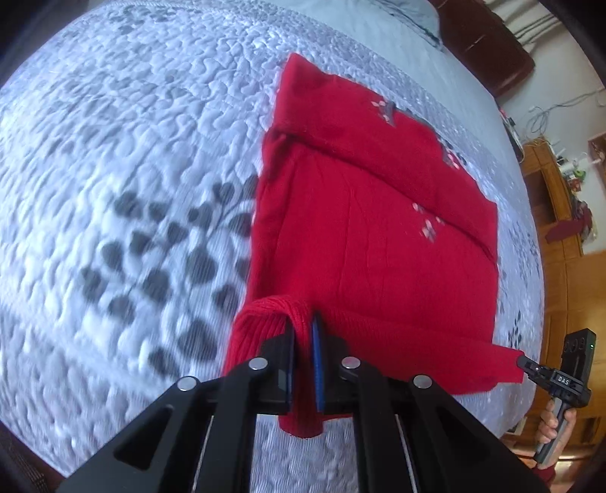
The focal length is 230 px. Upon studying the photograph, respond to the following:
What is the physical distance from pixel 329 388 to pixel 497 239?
494 mm

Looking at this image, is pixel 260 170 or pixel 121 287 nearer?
pixel 121 287

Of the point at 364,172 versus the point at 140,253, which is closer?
the point at 140,253

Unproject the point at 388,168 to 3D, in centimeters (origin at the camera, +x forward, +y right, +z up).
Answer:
(24.8, 10.1, 10.6)

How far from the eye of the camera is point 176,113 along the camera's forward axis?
0.521 feet

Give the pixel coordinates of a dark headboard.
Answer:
(489, 42)

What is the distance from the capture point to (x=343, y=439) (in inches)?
6.04

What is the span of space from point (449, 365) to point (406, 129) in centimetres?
34.1

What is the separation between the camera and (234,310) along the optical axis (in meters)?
0.149

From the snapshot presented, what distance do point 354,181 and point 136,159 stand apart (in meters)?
0.201

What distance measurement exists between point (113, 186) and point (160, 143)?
53 mm

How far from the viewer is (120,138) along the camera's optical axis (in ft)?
0.427

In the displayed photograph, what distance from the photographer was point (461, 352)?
0.175m

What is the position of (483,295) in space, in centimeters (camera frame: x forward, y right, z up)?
(29.3, 29.5, -6.0)

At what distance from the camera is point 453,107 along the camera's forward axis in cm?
46.4

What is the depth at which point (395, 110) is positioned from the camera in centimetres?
30.9

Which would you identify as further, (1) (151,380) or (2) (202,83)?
(2) (202,83)

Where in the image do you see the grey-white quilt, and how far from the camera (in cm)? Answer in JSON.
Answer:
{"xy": [114, 190], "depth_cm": 12.3}

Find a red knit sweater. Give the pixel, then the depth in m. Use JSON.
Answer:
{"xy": [375, 243], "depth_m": 0.213}

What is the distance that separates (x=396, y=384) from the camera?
67mm
